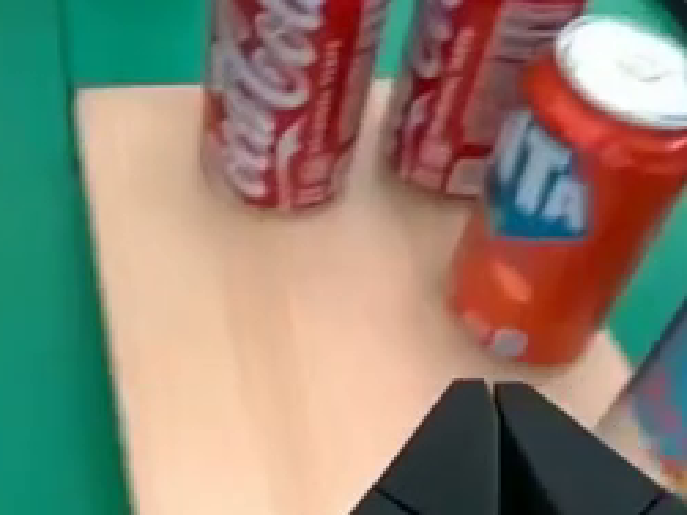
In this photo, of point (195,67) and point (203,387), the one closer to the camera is point (203,387).
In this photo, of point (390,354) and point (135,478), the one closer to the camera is point (135,478).
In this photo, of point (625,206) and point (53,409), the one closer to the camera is point (625,206).
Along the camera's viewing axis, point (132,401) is 0.31 meters out.
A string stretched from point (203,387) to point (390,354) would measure 0.07 meters.
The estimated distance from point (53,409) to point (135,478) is 0.08 meters.
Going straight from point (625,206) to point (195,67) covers 0.30 meters.
